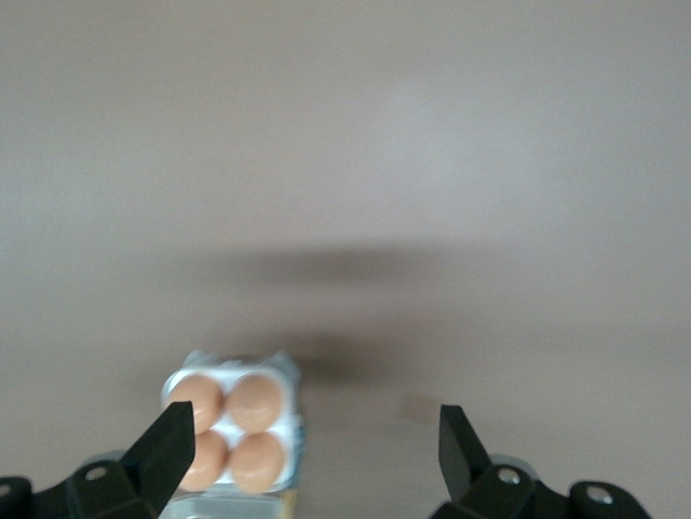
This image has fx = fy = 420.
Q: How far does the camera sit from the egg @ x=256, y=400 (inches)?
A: approx. 12.0 inches
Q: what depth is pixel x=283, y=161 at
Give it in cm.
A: approx. 32.9 centimeters
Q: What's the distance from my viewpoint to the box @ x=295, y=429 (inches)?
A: approx. 12.8 inches
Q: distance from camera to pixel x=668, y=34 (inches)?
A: approx. 11.4 inches
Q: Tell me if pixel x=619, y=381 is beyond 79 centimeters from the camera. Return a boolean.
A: false
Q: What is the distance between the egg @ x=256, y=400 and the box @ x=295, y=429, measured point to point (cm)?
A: approx. 4.4 centimeters
